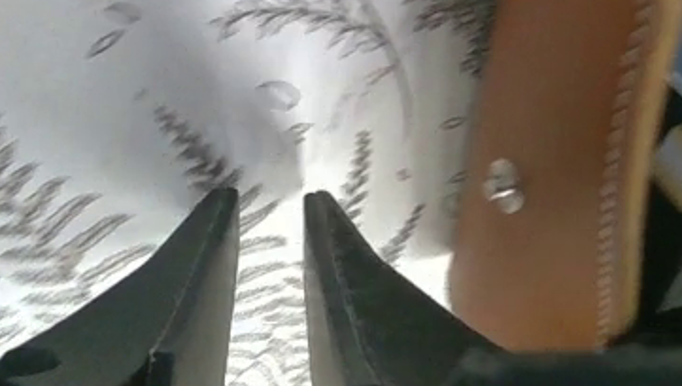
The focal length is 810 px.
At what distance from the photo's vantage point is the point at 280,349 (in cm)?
18.3

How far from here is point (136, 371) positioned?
0.070 meters

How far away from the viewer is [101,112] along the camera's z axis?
0.126m

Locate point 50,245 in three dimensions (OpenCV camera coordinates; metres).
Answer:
(-0.050, 0.009, 0.136)

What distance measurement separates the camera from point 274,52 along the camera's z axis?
0.137 meters

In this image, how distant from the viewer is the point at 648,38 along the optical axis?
0.092 metres

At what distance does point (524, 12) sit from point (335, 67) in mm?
38

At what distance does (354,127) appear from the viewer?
0.514 feet

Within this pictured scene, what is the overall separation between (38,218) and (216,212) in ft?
0.101

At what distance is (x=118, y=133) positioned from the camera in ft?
0.427

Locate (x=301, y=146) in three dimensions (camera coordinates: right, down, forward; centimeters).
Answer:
(-0.8, -0.9, 15.2)

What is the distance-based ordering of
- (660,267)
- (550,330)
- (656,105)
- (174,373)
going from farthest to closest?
(550,330) > (660,267) > (656,105) > (174,373)

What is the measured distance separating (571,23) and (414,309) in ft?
0.143

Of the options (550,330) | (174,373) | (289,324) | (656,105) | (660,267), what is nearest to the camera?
(174,373)

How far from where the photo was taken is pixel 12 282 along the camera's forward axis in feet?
0.447

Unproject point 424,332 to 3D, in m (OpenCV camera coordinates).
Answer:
(0.008, 0.014, 0.085)

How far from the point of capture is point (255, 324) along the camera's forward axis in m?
0.174

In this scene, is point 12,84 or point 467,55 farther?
point 467,55

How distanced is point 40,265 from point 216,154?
0.116 ft

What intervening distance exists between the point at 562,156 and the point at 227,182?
60 millimetres

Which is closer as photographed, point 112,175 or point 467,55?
point 112,175

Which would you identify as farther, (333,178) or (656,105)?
(333,178)
